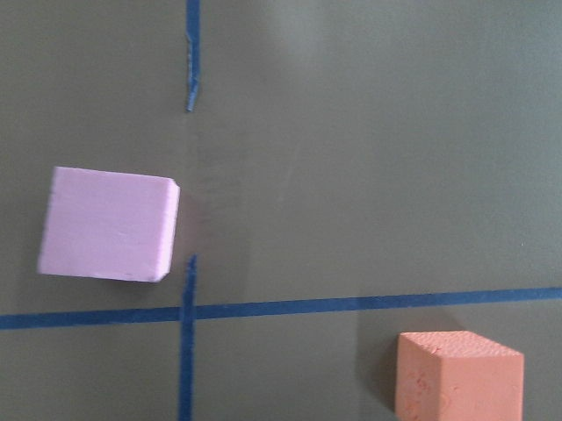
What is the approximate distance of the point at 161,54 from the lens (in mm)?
286

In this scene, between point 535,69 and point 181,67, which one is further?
point 535,69

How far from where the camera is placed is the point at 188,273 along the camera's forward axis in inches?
11.03

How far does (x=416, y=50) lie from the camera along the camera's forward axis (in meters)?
0.32

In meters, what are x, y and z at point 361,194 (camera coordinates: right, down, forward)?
(0.059, -0.014, 0.302)

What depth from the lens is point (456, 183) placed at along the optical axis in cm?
31.4

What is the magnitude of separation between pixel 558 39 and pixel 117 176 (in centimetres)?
36.6

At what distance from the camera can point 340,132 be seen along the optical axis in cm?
30.2

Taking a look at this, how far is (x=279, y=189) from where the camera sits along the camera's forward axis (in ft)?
0.96

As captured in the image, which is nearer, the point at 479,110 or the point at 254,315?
the point at 254,315

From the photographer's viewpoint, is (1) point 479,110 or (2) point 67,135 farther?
(1) point 479,110

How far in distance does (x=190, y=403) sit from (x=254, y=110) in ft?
0.68

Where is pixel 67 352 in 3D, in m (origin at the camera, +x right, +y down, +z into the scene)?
(-0.140, 0.091, 0.266)

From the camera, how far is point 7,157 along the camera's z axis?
267 mm

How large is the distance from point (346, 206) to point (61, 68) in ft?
0.72

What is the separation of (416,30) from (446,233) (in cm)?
16.0

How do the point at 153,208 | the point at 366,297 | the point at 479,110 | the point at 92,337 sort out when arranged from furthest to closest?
the point at 479,110, the point at 366,297, the point at 92,337, the point at 153,208

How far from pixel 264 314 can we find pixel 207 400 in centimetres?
6.9

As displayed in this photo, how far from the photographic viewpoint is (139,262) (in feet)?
0.78

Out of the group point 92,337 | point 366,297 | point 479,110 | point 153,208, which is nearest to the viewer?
point 153,208

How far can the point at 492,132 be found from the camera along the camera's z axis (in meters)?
0.32

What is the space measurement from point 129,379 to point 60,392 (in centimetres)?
4.4

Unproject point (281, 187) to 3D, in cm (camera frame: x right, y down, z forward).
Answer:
(0.0, -1.8, 29.3)
